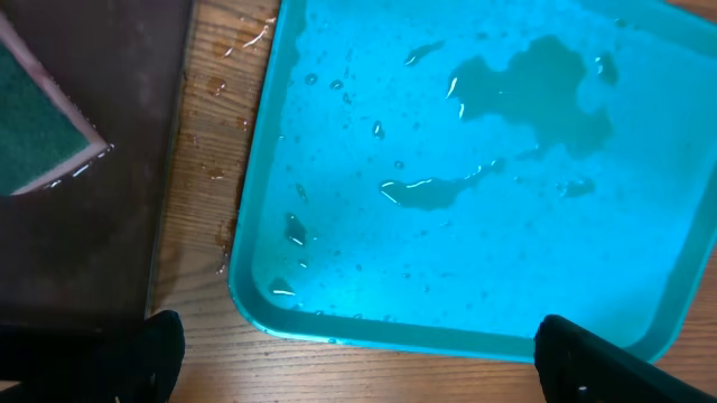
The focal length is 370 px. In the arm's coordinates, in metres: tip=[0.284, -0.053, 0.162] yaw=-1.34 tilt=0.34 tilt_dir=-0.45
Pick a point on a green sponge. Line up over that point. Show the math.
Green sponge: pixel (33, 133)
Going straight down, the gripper lands at: (306, 205)
Gap right in the picture ≈ -0.146 m
Gap up in the picture ≈ 0.049 m
Picture right, in the arm's axes = (cos(yaw), sin(yaw)) = (cos(-1.34), sin(-1.34)) = (0.229, -0.973)
Picture up, in the arm's axes = (-sin(yaw), cos(yaw)) = (0.973, 0.229)
Move = gap right × picture right + gap up × picture up = -0.146 × (0.229, -0.973) + 0.049 × (0.973, 0.229) = (0.014, 0.153) m
New position = tip + move = (0.284, -0.053) + (0.014, 0.153) = (0.298, 0.100) m
Length of the move = √(0.014² + 0.153²) = 0.154 m
Lined up to begin with (within 0.02 m)? 0.154 ≥ 0.02, so no
